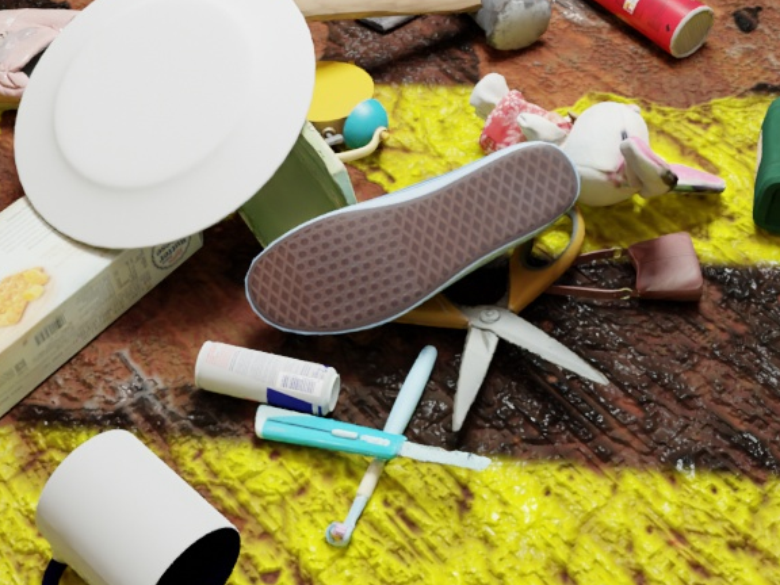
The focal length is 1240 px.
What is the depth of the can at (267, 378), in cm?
83.7
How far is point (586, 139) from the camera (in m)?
0.892
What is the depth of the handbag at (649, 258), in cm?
89.0
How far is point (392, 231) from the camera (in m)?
0.836
